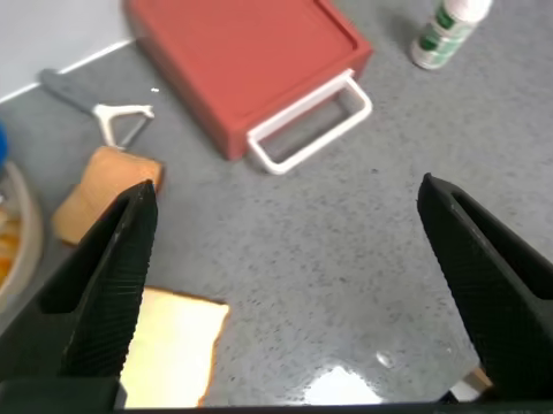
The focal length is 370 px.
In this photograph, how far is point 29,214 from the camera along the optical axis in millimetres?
306

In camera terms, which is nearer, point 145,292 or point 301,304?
point 145,292

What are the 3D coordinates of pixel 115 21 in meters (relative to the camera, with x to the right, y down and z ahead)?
(-0.195, -0.226, 0.439)

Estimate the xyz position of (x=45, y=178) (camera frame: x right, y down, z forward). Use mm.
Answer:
(-264, -32, 409)

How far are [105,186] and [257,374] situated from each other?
254 mm

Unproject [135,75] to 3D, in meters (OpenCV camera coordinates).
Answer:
(-0.179, -0.167, 0.461)

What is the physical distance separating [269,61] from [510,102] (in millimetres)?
346

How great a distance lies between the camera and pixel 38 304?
0.074 meters

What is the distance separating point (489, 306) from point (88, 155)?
17.23 inches

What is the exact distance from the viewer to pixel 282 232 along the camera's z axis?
428 mm

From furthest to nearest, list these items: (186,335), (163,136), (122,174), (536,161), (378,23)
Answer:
(378,23)
(536,161)
(163,136)
(122,174)
(186,335)

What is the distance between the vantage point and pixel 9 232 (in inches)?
13.78

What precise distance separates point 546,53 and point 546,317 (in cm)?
63.3

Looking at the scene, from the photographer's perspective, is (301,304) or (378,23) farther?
(378,23)

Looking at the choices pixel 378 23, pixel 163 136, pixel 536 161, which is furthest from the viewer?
pixel 378 23

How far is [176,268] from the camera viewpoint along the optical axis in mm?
402

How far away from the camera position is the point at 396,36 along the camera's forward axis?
0.529m

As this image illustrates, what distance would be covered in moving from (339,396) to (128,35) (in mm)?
495

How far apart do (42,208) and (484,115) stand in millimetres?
563

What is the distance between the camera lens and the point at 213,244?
0.414m

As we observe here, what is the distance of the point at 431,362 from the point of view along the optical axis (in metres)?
0.408

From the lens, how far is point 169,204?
1.380ft

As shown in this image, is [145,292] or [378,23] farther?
[378,23]
